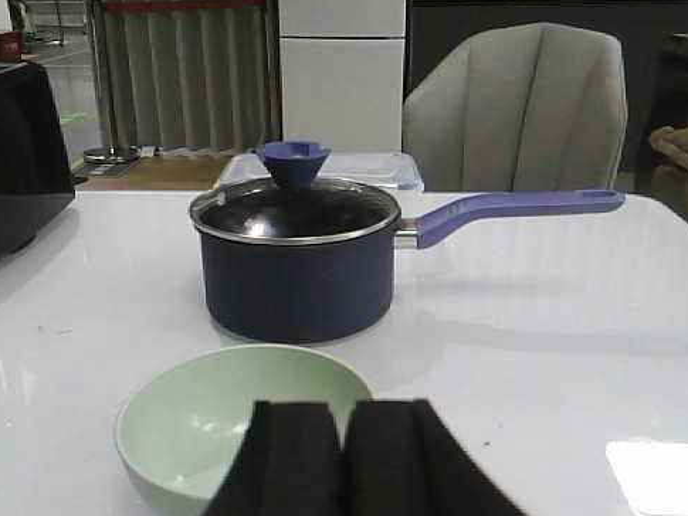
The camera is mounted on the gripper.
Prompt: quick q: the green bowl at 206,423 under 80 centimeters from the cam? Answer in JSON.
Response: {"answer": true}

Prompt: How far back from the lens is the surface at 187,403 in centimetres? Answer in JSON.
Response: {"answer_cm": 42.3}

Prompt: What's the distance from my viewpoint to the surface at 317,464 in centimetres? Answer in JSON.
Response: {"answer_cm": 9.4}

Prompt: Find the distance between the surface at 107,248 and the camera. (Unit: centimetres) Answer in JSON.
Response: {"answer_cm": 73.0}

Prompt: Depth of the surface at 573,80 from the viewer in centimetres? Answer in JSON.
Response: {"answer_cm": 149.6}

